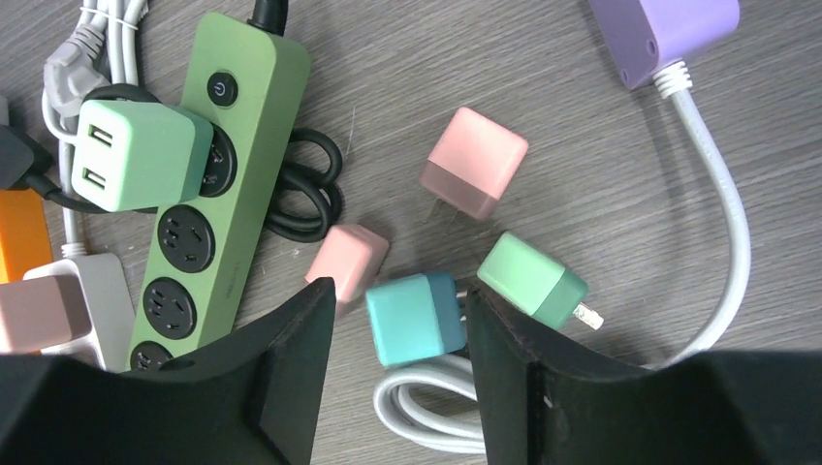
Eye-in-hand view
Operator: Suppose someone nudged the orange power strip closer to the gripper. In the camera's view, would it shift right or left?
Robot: right
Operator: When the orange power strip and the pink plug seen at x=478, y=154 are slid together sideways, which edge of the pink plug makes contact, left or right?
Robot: left
